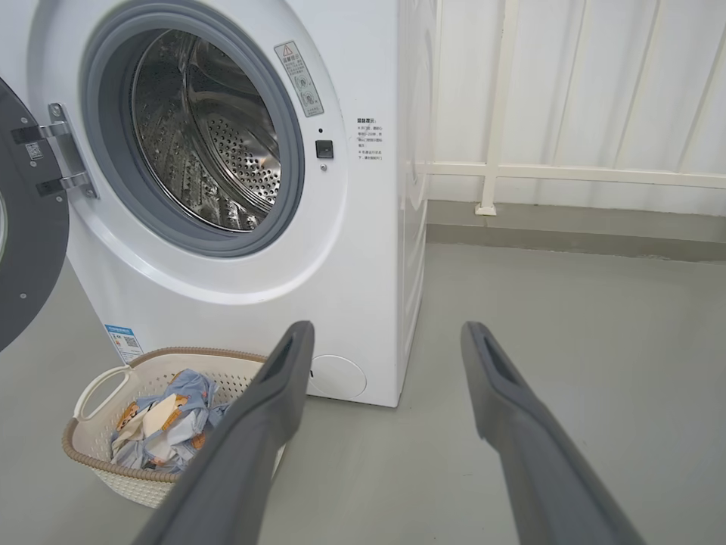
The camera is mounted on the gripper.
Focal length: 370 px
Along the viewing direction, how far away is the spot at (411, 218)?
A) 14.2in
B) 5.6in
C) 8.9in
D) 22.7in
D
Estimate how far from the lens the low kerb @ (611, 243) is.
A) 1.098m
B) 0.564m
A
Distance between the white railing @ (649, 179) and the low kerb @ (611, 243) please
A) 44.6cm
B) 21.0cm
B
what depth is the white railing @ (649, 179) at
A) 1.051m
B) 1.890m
A
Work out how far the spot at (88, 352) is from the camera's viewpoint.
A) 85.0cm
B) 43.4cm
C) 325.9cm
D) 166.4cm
A
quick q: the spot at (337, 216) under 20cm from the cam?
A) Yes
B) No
B
